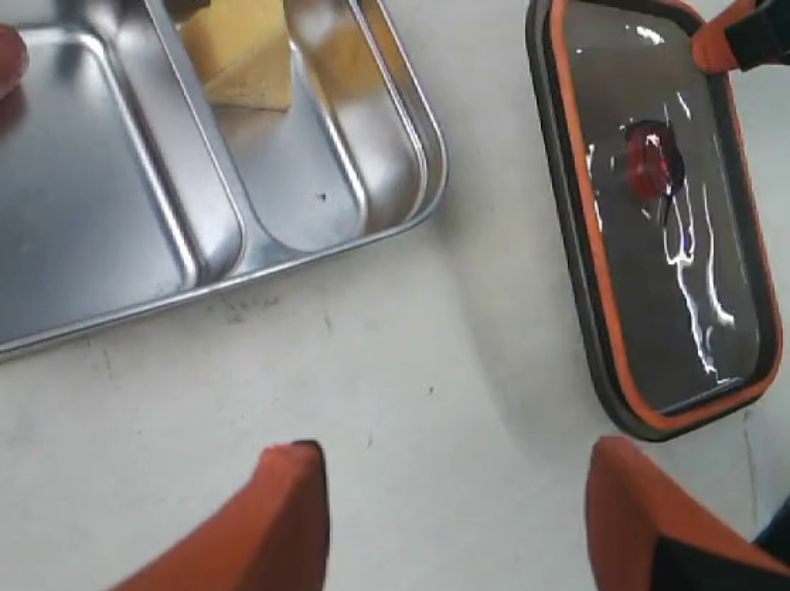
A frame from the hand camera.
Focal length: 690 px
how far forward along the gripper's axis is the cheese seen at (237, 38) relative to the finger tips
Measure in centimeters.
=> About 19.8 cm
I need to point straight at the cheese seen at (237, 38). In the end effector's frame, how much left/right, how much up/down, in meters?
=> 0.086 m left; 0.074 m up
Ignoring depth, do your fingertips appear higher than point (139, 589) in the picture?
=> Yes
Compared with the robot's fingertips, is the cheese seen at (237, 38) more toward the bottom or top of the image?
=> Top
